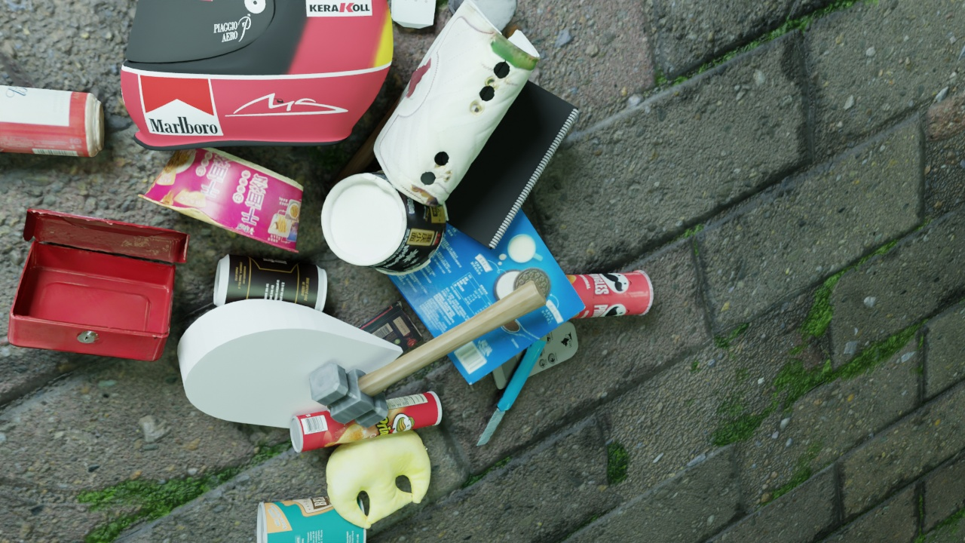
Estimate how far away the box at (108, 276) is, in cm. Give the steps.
Edges: (19, 279), (172, 304)
Real span ≈ 17.3 cm
Span in pixels = sqrt((172 - 19)^2 + (304 - 279)^2) = 155 px
Focal length ≈ 690 px
Distance = focal length * real span / span in pixels = 690 * 17.3 / 155 = 77.0 cm
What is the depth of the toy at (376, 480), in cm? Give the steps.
Edges: (326, 479), (430, 479)
Real span ≈ 15.7 cm
Span in pixels = 430 - 326 = 104 px
Distance = focal length * real span / span in pixels = 690 * 15.7 / 104 = 104.2 cm
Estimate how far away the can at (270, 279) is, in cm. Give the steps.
Edges: (215, 279), (326, 285)
Real span ≈ 14.2 cm
Span in pixels = sqrt((326 - 215)^2 + (285 - 279)^2) = 111 px
Distance = focal length * real span / span in pixels = 690 * 14.2 / 111 = 88.3 cm
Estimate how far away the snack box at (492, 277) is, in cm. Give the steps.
Edges: (426, 327), (547, 246)
Real span ≈ 19.9 cm
Span in pixels = sqrt((547 - 426)^2 + (327 - 246)^2) = 146 px
Distance = focal length * real span / span in pixels = 690 * 19.9 / 146 = 94.0 cm
